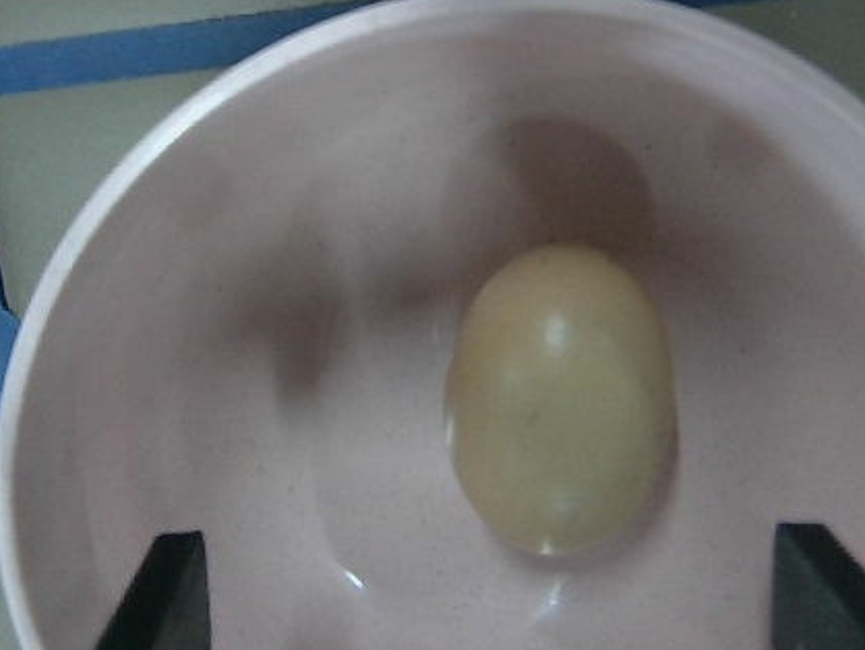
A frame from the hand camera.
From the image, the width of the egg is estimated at 41 mm.
